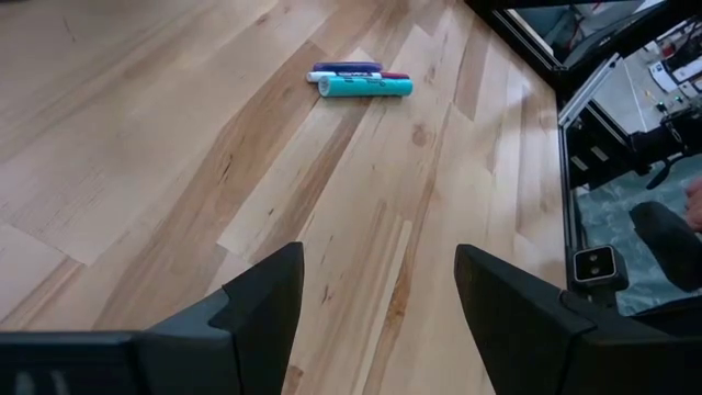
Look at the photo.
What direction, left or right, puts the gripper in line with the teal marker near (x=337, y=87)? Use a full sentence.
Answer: With the gripper as reference, the teal marker near (x=337, y=87) sits to the left.
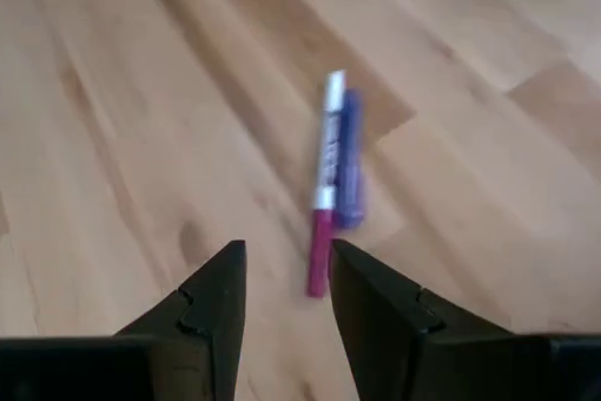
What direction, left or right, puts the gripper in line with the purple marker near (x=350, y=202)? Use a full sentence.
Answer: With the gripper as reference, the purple marker near (x=350, y=202) sits to the right.
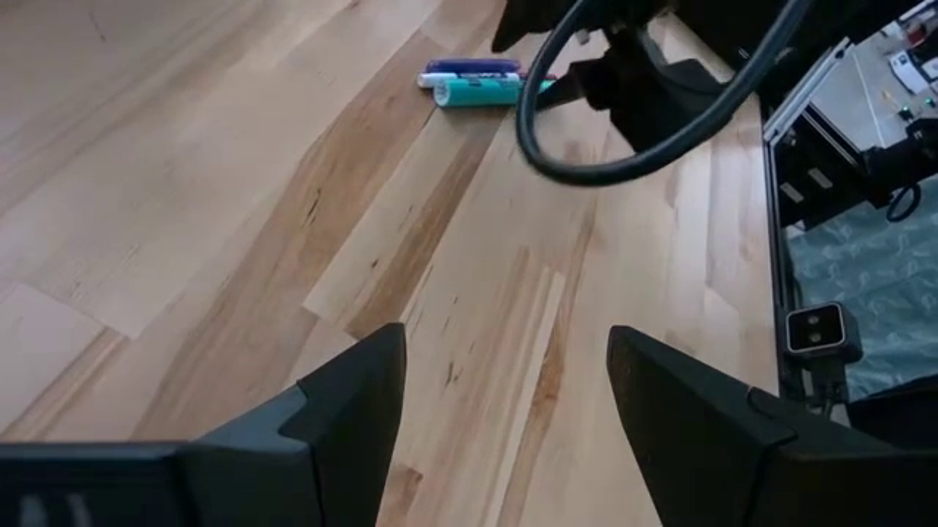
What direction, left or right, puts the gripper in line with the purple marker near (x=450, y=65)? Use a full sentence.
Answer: With the gripper as reference, the purple marker near (x=450, y=65) sits to the left.
